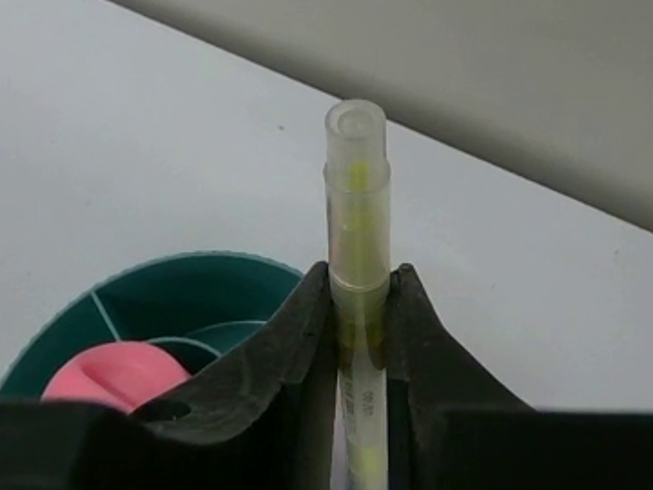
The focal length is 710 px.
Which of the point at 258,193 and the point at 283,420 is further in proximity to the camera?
the point at 258,193

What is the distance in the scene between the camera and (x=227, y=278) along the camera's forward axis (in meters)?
0.29

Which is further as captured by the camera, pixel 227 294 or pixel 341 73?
pixel 341 73

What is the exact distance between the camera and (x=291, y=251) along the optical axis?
38.3 cm

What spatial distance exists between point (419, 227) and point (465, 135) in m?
0.06

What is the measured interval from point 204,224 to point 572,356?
0.673 feet

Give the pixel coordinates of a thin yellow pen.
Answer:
[354, 186]

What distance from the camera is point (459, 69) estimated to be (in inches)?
13.74

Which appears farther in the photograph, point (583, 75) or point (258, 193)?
point (258, 193)

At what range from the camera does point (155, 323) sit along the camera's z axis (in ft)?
0.97

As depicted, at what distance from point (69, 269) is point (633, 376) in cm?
29.5

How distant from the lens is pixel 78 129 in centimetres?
44.4

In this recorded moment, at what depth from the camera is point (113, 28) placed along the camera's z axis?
48.1cm

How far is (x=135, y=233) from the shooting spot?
1.322 ft

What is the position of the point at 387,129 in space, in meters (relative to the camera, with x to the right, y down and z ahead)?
(0.036, -0.067, 0.411)

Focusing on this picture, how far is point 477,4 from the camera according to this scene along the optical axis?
0.30 m

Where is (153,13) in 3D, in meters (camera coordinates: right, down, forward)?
(-0.118, -0.158, 0.486)

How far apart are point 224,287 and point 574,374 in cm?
16.8
